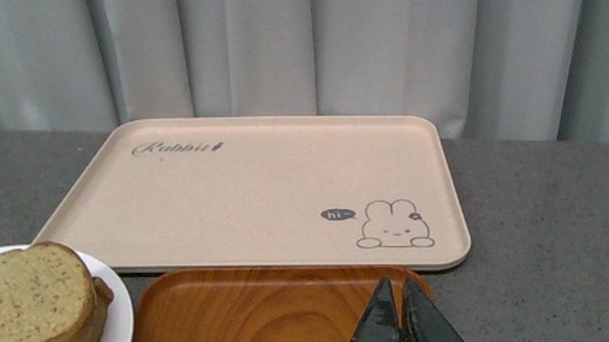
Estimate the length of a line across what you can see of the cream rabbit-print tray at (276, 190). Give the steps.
True size ≈ 37.5 cm
Edge pixels: (66, 195), (455, 193)
Size in pixels = √((455 − 66)² + (195 − 193)²) = 389 px
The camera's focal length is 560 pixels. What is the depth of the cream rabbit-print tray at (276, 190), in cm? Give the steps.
Distance from the camera = focal length × true size ÷ size in pixels = 560 × 37.5 ÷ 389 = 54.0 cm
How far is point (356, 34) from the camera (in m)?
0.614
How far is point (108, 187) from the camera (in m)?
0.571
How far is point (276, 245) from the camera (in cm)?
49.0
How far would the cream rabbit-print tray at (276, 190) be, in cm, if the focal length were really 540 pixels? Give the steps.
Distance from the camera = focal length × true size ÷ size in pixels = 540 × 37.5 ÷ 389 = 52.1 cm
